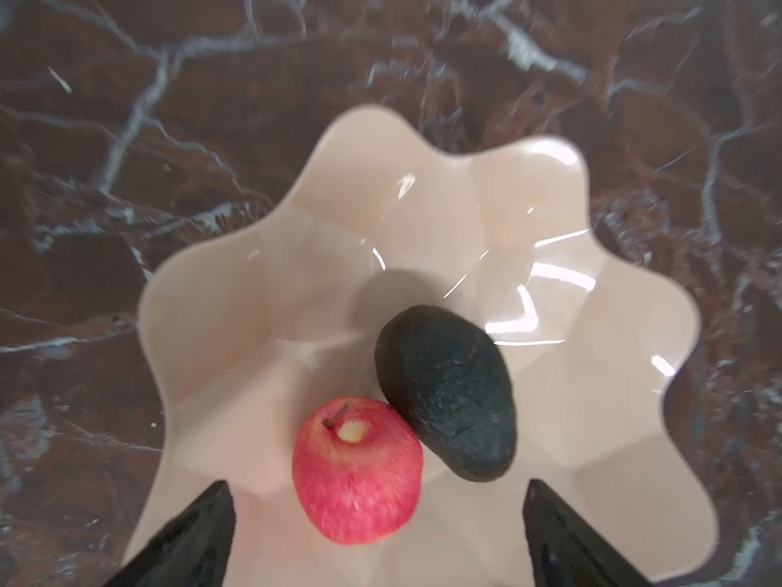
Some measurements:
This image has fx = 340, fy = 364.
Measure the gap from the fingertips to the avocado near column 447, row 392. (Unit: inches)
Looks like 2.4 inches.
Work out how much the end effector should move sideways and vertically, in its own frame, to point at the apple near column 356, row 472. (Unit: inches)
The alignment correction needed for the apple near column 356, row 472 in gripper coordinates is 0.3 inches left and 0.9 inches down.
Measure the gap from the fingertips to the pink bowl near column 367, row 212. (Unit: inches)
Looks like 4.6 inches.
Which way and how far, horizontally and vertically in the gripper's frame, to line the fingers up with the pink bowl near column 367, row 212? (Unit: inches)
It's 0.1 inches left and 2.0 inches up in the gripper's frame.
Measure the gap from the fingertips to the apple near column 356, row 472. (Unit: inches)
Looks like 1.5 inches.
